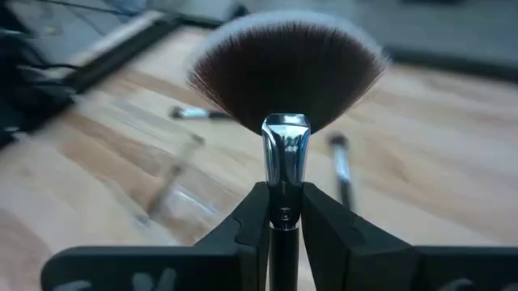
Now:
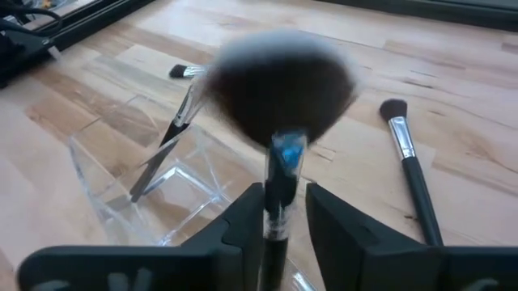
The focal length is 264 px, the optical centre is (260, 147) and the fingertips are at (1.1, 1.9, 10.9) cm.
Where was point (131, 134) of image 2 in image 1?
[144, 167]
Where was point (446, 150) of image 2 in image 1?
[373, 172]
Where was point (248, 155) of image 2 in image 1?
[225, 180]
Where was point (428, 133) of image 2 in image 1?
[362, 158]
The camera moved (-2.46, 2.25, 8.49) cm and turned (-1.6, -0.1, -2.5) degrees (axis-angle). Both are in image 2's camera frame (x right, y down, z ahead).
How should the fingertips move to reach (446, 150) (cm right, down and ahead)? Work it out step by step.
Match in image 1: (373, 172)
Lens distortion: small
Without the rotation = (373, 172) rotated by (1.6, 0.1, 2.5) degrees = (372, 169)
Parallax in x = 372 − 446 = -74 px
Pixels from centre = 372 − 260 = 112 px
Depth = (focal length × move right − pixels from centre × move ahead) ÷ parallax = (264 × (-2.46) − 112 × 8.49) ÷ (-74) = (-649.44 − 950.88) ÷ (-74) = -1600.32 ÷ (-74) = 21.6 cm
Right of the camera ≈ 15.5 cm
Down from the camera ≈ 0.3 cm
From the fingertips = (right, down, depth) − fingertips = (15.5, 0.3, 21.6) − (1.1, 1.9, 10.9) = (14.4, -1.6, 10.7) cm
Between the fingers? no
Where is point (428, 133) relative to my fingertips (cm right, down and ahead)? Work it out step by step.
Match in image 1: (362, 158)
Lens distortion: small
Without the rotation = (362, 158) rotated by (1.6, 0.1, 2.5) degrees = (362, 155)
Parallax in x = 362 − 428 = -66 px
Pixels from centre = 362 − 260 = 102 px
Depth = (focal length × move right − pixels from centre × move ahead) ÷ parallax = (264 × (-2.46) − 102 × 8.49) ÷ (-66) = (-649.44 − 865.98) ÷ (-66) = -1515.42 ÷ (-66) = 23.0 cm
Right of the camera ≈ 14.9 cm
Down from the camera ≈ -1.2 cm
From the fingertips = (right, down, depth) − fingertips = (14.9, -1.2, 23.0) − (1.1, 1.9, 10.9) = (13.8, -3.1, 12.1) cm
Between the fingers? no
